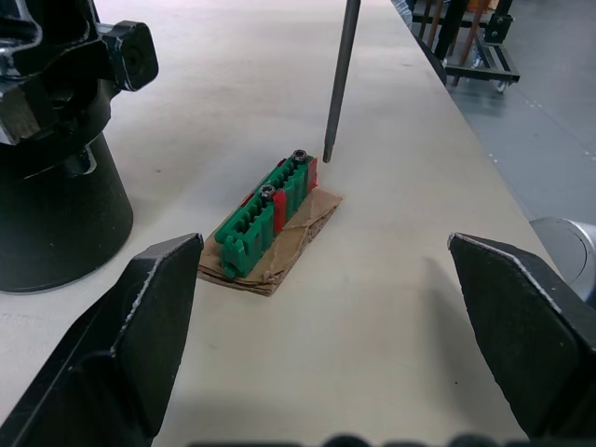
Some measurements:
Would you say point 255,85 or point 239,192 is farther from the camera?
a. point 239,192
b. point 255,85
b

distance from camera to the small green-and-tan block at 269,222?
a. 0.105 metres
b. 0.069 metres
a

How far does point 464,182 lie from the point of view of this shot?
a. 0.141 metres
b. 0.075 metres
a

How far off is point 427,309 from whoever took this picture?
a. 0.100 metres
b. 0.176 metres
a

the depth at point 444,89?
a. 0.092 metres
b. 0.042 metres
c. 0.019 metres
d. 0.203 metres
d

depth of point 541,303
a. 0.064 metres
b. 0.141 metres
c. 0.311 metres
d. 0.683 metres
a

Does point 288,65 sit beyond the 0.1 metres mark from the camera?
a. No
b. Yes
b

